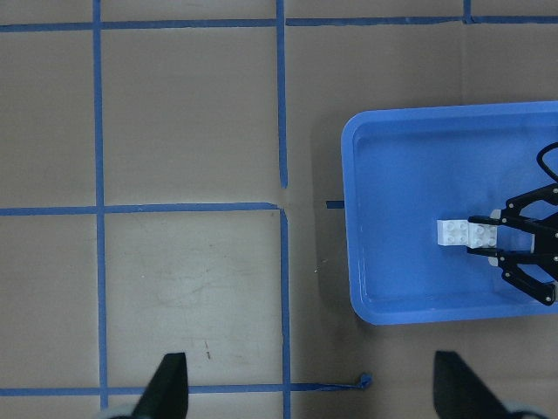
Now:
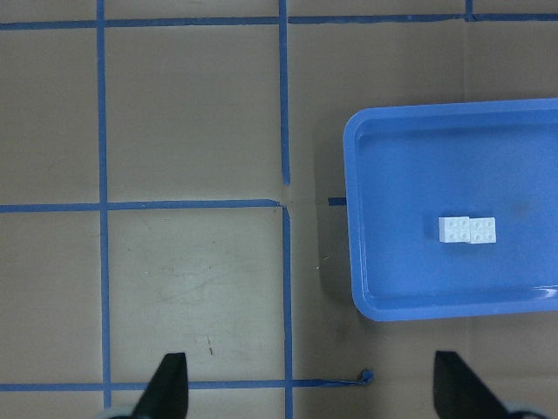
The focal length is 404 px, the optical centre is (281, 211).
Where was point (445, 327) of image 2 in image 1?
[443, 331]
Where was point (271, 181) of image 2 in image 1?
[269, 184]
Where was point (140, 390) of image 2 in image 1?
[138, 394]
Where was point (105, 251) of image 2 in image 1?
[102, 255]
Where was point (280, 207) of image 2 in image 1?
[278, 210]
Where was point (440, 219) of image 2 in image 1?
[439, 222]
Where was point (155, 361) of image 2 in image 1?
[153, 365]
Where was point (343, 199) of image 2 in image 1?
[341, 202]
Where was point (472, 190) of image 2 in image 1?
[471, 193]
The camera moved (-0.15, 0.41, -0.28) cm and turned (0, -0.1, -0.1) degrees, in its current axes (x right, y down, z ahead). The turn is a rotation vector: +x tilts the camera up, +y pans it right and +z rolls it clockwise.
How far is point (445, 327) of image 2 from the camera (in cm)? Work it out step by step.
Same point in image 1: (443, 331)
Lens distortion: small
Without the rotation = (443, 331) rotated by (0, 0.1, 0.1) degrees = (444, 331)
Shift in y = 331 − 327 = 4 px, too small to triangulate
Depth ≈ 53.5 cm
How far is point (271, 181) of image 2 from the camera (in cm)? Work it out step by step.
Same point in image 1: (269, 184)
Lens distortion: small
Without the rotation = (269, 184) rotated by (0, 0.1, 0.1) degrees = (270, 184)
Shift in y = 184 − 181 = 3 px, too small to triangulate
Depth ≈ 53.5 cm
